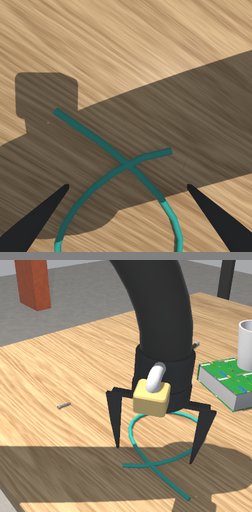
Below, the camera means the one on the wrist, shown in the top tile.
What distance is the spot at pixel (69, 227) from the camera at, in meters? 0.144
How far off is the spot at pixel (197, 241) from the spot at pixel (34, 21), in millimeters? 232
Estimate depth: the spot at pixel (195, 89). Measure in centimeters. 12.9
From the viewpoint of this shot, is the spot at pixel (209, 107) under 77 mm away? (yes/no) No.
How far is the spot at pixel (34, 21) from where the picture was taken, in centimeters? 11.9
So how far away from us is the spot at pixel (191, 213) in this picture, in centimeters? 14.5
